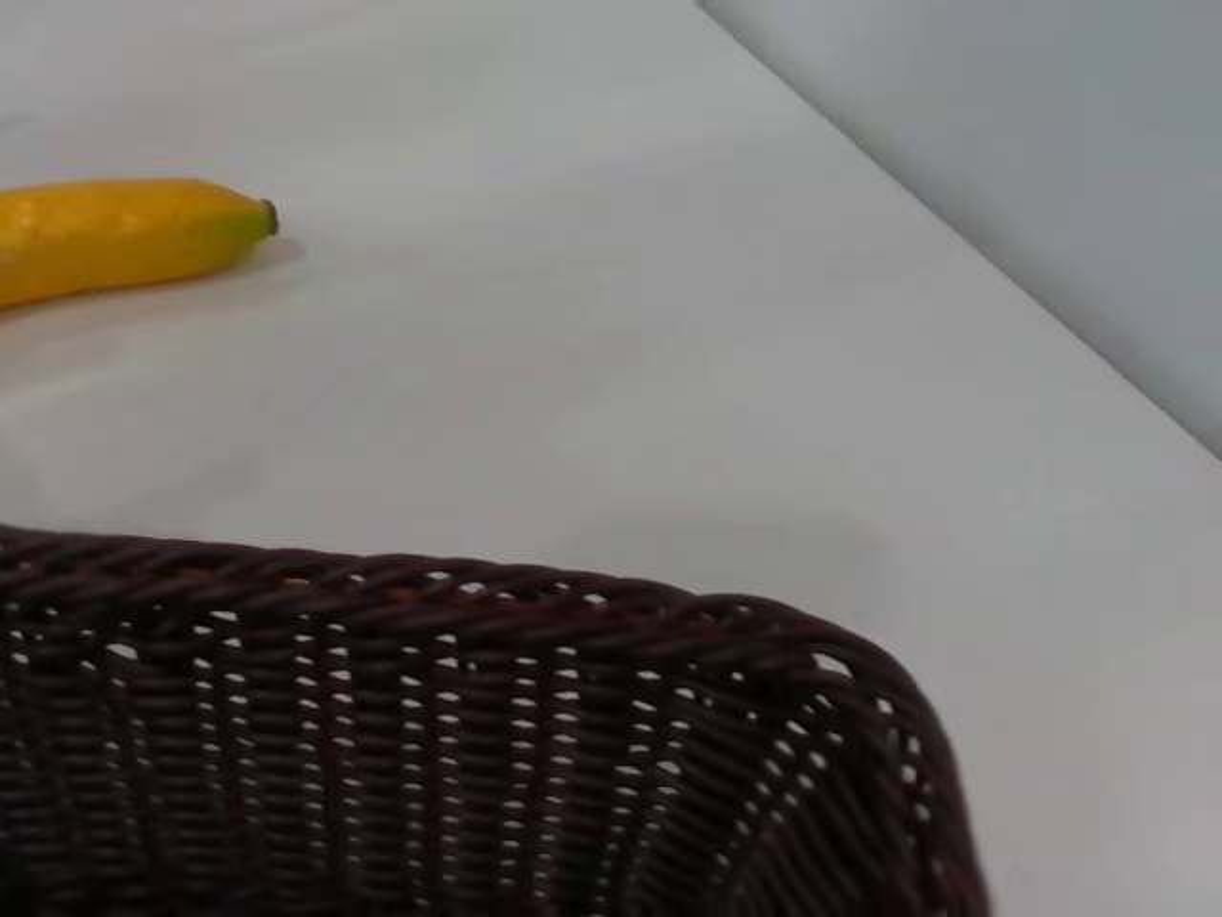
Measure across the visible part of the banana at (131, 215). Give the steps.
True size ≈ 3.7 cm
Edge pixels: (126, 179), (142, 283)
Size in the image = √((142 − 126)² + (283 − 179)²) = 105 px
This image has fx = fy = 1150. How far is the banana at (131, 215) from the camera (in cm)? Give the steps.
Depth = focal length × true size ÷ size in the image = 1150 × 3.7 ÷ 105 = 40.5 cm
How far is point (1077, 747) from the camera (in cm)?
33.5
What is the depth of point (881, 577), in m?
0.371
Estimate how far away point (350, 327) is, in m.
0.436
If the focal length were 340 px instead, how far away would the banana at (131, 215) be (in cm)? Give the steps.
Depth = focal length × true size ÷ size in the image = 340 × 3.7 ÷ 105 = 12.0 cm
